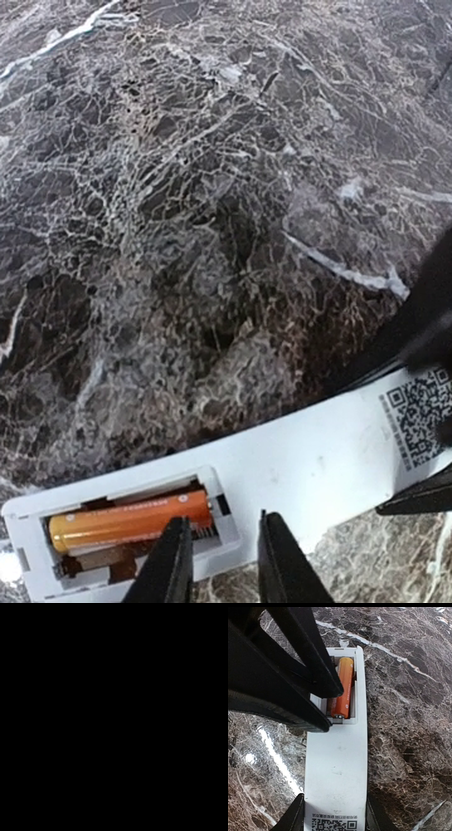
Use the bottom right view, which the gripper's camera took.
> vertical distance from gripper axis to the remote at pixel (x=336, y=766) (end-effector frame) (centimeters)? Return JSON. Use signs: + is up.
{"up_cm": 2.7}
